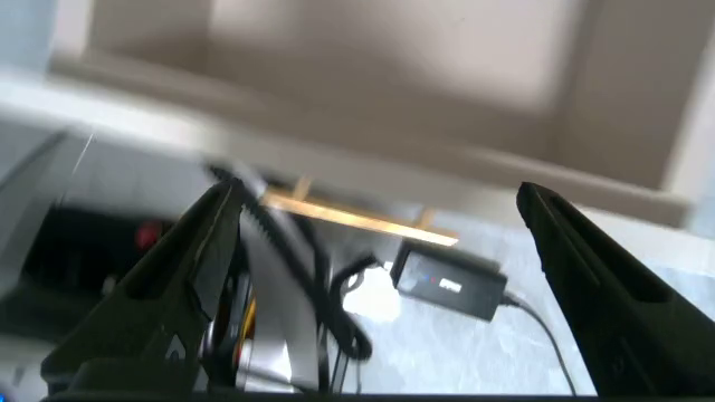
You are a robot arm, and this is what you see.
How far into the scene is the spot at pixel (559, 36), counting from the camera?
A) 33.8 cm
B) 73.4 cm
A
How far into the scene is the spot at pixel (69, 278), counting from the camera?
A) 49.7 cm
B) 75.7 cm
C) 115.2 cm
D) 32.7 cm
A
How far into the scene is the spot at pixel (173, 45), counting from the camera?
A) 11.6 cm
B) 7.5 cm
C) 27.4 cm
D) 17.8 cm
C
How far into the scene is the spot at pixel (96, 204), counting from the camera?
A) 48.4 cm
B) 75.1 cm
A
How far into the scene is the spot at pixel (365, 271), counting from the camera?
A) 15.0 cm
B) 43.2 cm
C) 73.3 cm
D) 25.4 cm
C
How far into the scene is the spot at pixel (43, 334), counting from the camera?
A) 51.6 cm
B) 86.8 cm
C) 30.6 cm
C
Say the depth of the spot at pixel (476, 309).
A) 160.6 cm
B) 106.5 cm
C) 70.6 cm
C
